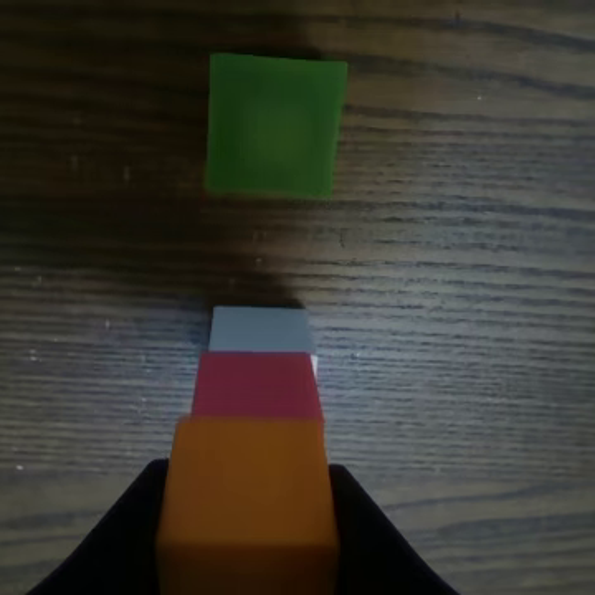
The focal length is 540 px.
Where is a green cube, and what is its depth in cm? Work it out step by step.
Location: (276, 123)
Endpoints: (270, 194), (279, 59)
Size in the image = √((279 − 270)² + (194 − 59)²) = 135 px
Actual size ≈ 2.5 cm
Distance from the camera = focal length × actual size / size in the image = 540 × 2.5 / 135 = 10.0 cm
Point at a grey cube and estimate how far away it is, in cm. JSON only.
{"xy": [263, 328], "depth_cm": 13.7}
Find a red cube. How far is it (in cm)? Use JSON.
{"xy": [255, 389], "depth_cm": 11.0}
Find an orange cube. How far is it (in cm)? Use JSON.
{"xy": [247, 499], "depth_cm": 7.9}
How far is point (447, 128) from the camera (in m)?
0.129
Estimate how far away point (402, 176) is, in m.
0.133
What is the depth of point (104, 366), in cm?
15.4
